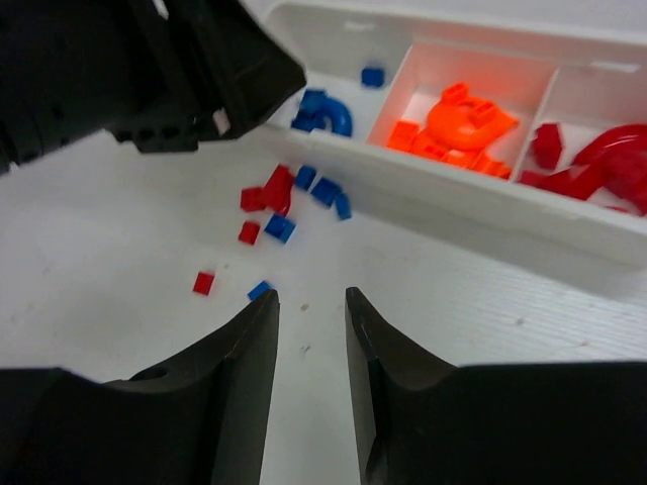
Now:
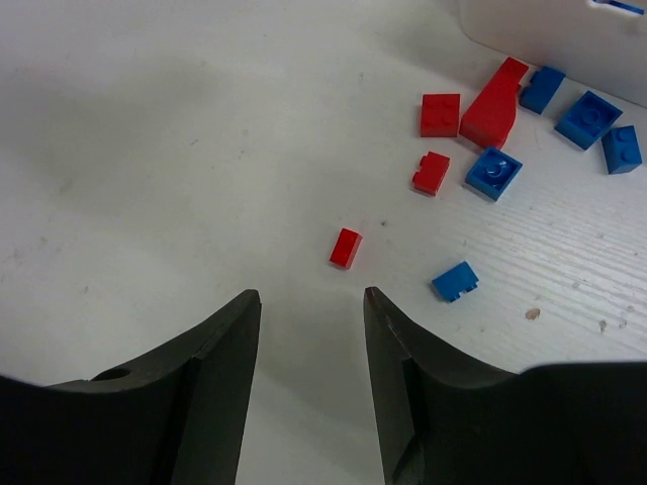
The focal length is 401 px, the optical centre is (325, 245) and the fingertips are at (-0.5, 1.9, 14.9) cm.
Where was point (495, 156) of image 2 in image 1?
[280, 219]
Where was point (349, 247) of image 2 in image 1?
[207, 282]
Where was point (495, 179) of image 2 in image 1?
[281, 231]
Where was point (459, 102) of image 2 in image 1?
[261, 190]
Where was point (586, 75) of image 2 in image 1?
[323, 168]
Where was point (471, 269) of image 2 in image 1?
[268, 284]
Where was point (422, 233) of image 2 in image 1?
[246, 268]
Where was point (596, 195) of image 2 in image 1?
[335, 233]
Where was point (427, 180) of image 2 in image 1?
[247, 237]
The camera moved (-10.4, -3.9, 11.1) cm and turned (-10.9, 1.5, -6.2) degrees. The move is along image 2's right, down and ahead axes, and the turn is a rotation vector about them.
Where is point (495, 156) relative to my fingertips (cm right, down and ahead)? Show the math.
In image 1: (280, 219)
Lens distortion: small
Corrected for the turn = (280, 219) rotated by (10.9, -1.5, 6.2) degrees = (275, 135)
Disparity in x = 275 - 495 = -220 px
Pixels from centre = 275 - 325 = -50 px
Depth = (focal length × move right - pixels from centre × move ahead) / disparity = (401 × (-10.4) - (-50) × 11.1) / (-220) = (-4170.4 - (-555)) / (-220) = -3615.4 / (-220) = 16.4 cm
Right of the camera = (x - centre x) × depth / focal length = (495 - 325) × 16.4 / 401 = 7.0 cm
Down from the camera = (y - centre y) × depth / focal length = (156 - 245) × 16.4 / 401 = -3.6 cm
Offset = (right, down, depth) - fingertips = (7.0, -3.6, 16.4) - (-0.5, 1.9, 14.9) = (7.5, -5.5, 1.5) cm
Between the fingers? no
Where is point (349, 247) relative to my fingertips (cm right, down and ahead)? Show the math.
In image 1: (207, 282)
Lens distortion: small
Corrected for the turn = (207, 282) rotated by (10.9, -1.5, 6.2) degrees = (196, 192)
Disparity in x = 196 - 349 = -153 px
Pixels from centre = 196 - 325 = -129 px
Depth = (focal length × move right - pixels from centre × move ahead) / disparity = (401 × (-10.4) - (-129) × 11.1) / (-153) = (-4170.4 - (-1431.9)) / (-153) = -2738.5 / (-153) = 17.9 cm
Right of the camera = (x - centre x) × depth / focal length = (349 - 325) × 17.9 / 401 = 1.1 cm
Down from the camera = (y - centre y) × depth / focal length = (247 - 245) × 17.9 / 401 = 0.1 cm
Offset = (right, down, depth) - fingertips = (1.1, 0.1, 17.9) - (-0.5, 1.9, 14.9) = (1.6, -1.8, 3.0) cm
Between the fingers? no
